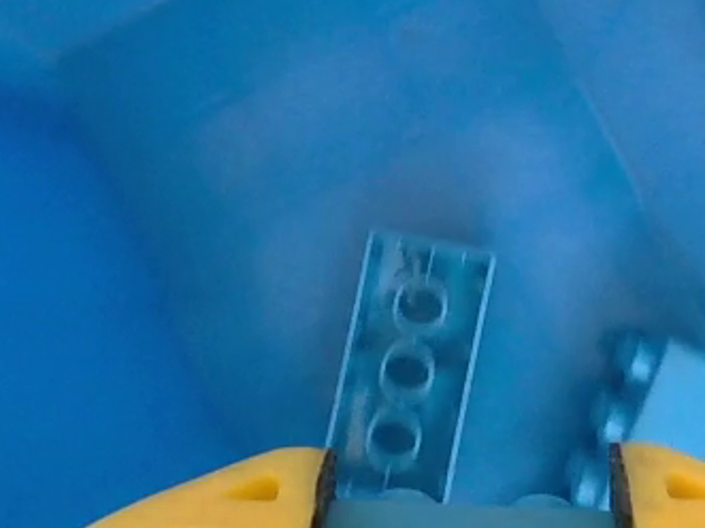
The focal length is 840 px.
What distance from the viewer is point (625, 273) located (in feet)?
0.712

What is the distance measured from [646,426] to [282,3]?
14.7 cm

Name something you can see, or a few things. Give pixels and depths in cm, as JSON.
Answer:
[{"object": "short blue brick", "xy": [674, 407], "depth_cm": 18.7}, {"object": "long blue brick", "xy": [412, 365], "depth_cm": 21.3}]

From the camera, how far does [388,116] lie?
0.744 feet

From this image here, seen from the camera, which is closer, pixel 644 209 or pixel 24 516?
pixel 24 516

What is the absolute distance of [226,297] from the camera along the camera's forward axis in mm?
234

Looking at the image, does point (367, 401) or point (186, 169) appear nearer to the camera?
point (367, 401)

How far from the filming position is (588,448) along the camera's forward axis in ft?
0.678

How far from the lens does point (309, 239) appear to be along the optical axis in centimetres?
23.1

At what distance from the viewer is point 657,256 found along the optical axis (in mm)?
215

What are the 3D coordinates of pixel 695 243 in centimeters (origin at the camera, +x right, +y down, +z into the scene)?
(8.3, -0.4, 19.2)

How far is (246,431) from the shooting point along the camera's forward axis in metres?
0.233

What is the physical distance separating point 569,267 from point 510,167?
0.031 metres

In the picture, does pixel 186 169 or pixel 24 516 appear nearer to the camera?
pixel 24 516

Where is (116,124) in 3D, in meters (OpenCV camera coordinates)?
(-0.064, -0.039, 0.237)

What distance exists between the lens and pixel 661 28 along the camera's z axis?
0.480 feet

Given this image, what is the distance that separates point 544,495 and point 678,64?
0.121m

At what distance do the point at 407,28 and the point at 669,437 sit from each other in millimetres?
126
